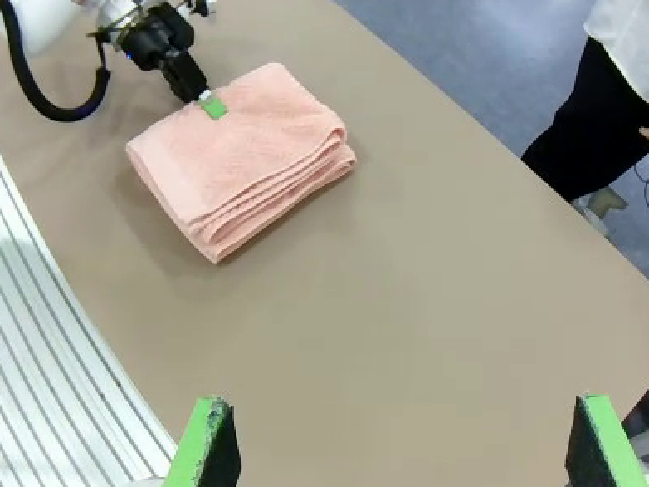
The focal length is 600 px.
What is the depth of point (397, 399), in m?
0.667
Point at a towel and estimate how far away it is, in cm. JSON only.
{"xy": [246, 152], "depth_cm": 73.8}
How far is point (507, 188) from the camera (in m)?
0.814
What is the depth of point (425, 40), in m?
2.173
